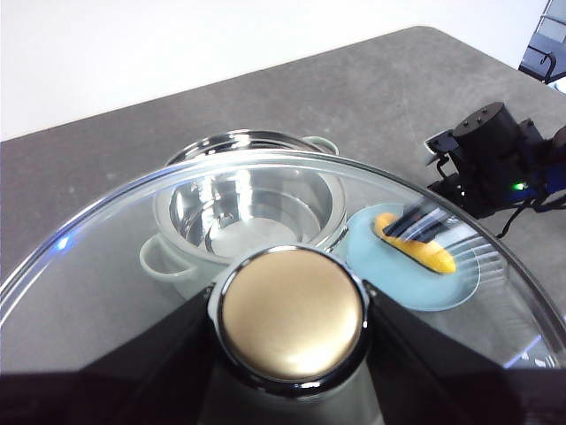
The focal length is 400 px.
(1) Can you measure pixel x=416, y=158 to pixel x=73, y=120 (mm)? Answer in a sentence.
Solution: I'd say 682 mm.
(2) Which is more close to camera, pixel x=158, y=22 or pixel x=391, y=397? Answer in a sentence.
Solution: That would be pixel x=391, y=397.
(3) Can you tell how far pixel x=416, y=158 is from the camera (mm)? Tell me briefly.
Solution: 750 mm, roughly.
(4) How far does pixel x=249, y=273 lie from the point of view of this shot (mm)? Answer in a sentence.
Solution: Its depth is about 106 mm.
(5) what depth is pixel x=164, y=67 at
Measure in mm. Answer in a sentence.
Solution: The depth is 848 mm.
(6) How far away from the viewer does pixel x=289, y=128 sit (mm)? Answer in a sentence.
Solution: I'd estimate 803 mm.
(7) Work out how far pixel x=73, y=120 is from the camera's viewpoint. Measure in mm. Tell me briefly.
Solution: Somewhere near 816 mm.
